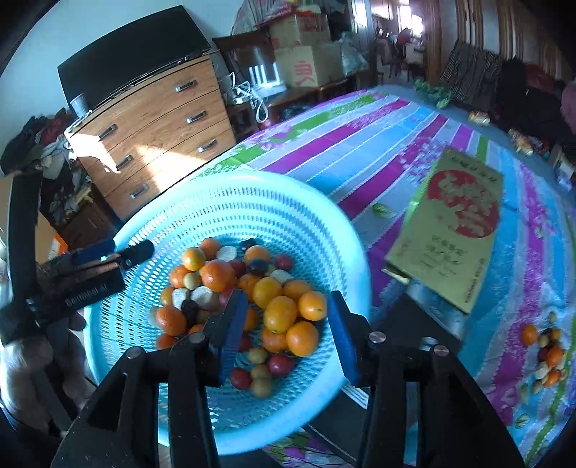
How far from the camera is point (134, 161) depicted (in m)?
0.81

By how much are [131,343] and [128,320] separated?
0.117ft

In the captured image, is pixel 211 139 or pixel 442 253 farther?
pixel 211 139

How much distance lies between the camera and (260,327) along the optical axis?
10.48 inches

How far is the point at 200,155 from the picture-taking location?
1055 mm

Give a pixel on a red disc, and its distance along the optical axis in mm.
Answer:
[457, 223], 211 mm

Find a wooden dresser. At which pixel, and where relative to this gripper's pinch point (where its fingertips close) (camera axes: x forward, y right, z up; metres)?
(155, 126), offset (0.672, -0.620, 0.566)

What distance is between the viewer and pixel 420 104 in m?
0.71

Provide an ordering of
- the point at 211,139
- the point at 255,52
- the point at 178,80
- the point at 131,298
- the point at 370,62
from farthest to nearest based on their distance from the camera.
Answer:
the point at 370,62, the point at 255,52, the point at 211,139, the point at 178,80, the point at 131,298

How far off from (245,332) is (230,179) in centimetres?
21.3

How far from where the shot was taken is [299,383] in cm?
17.7

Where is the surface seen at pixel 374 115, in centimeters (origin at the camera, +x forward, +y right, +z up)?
(63.7, 30.3, 42.9)

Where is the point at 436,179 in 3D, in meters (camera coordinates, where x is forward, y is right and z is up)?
(0.250, 0.207, 0.083)

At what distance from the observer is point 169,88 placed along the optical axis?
2.415 feet

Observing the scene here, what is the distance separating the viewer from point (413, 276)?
8.02 inches

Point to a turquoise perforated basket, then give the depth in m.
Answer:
[252,180], 0.303 m

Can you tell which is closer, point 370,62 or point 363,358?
point 363,358

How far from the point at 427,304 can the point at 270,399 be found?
19.0cm

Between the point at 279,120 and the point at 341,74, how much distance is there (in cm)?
78.5

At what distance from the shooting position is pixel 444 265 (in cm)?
19.6
